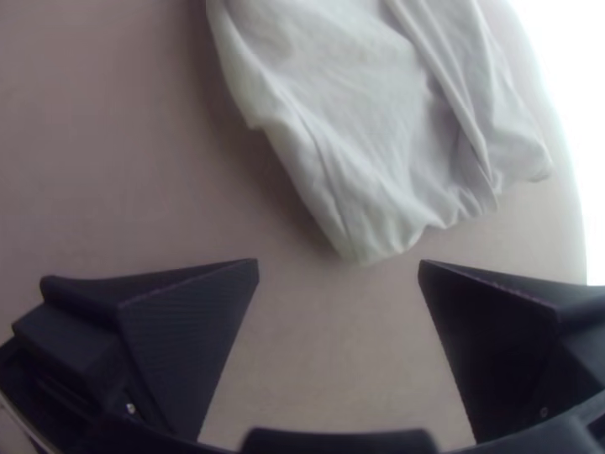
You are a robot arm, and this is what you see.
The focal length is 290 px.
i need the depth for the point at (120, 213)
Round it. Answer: 0.14 m
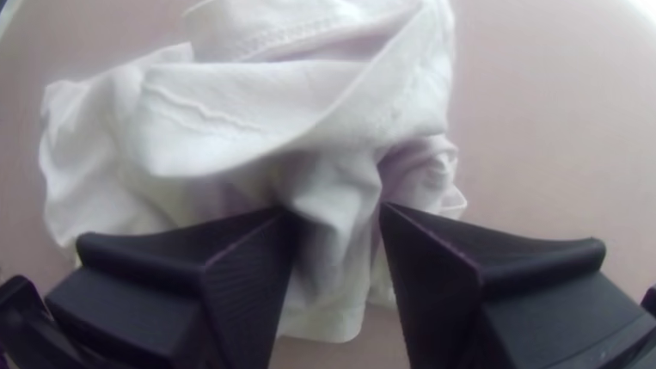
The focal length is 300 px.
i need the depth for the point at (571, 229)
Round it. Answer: 0.13 m
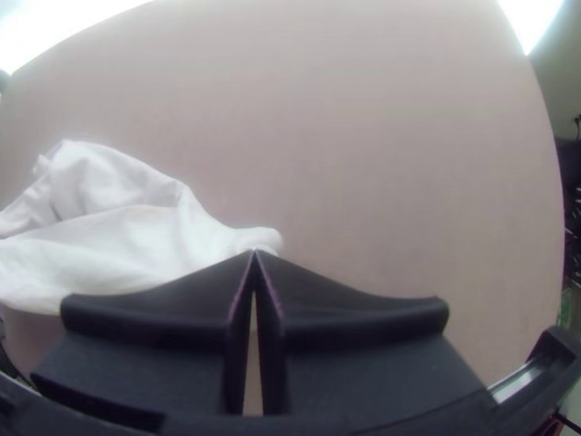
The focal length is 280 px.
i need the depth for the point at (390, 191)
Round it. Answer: 0.24 m
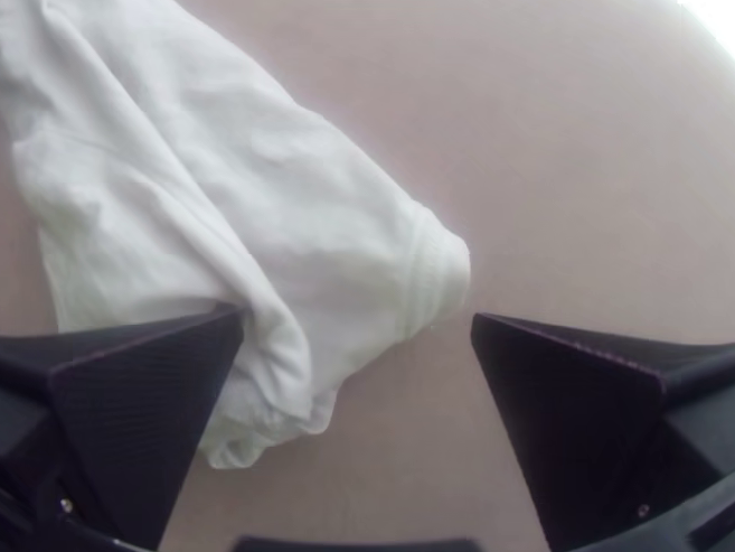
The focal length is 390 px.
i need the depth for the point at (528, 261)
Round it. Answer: 0.17 m
